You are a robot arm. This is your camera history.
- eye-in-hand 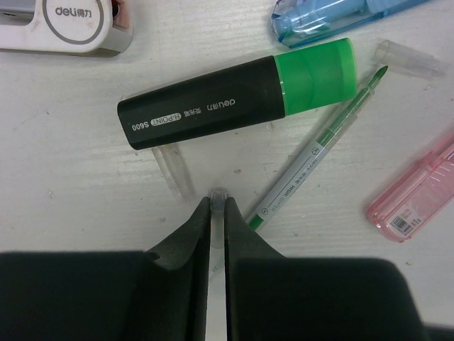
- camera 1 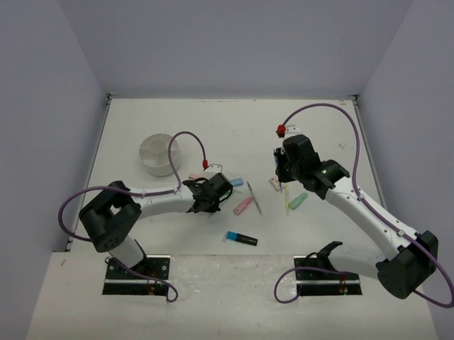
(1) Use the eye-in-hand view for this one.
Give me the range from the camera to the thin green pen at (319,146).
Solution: 13.7 cm
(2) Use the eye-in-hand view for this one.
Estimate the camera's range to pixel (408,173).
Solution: 14.5 cm
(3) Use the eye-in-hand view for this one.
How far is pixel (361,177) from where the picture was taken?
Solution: 14.8 cm
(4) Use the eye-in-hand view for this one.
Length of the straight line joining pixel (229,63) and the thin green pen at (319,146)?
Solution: 5.9 cm
